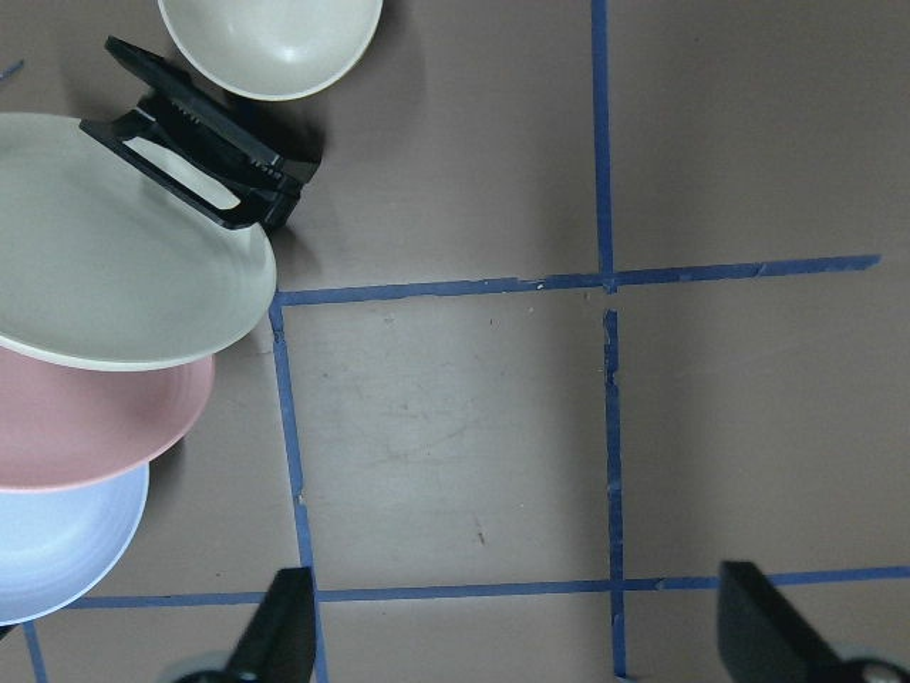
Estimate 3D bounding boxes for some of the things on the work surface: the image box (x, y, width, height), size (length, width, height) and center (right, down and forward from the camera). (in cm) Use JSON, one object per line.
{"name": "black plastic stand", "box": [80, 37, 238, 194], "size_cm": [13.5, 7.2, 7.1], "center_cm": [-16.6, -12.5, 42.9]}

